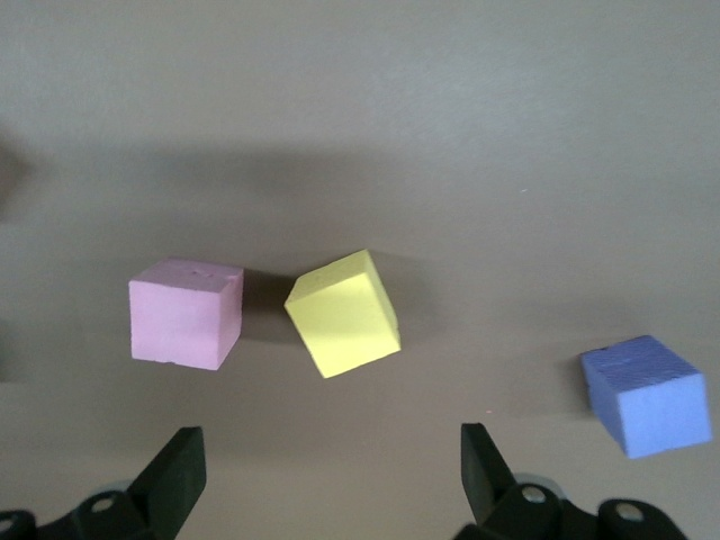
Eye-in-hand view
- Would turning the camera left swing it toward or away from the purple block at pixel [649, 395]?
- Away from
- A vertical partition drawn in the image halfway between the pink block at pixel [185, 314] and the purple block at pixel [649, 395] splits the picture in two. Which part holds the purple block at pixel [649, 395]: left or right?
- Right
- Suppose the gripper grabbed at its current spot and missed the pink block at pixel [185, 314]; from the camera's view, was the miss to the right or left of the pink block at pixel [185, 314]?
- Right
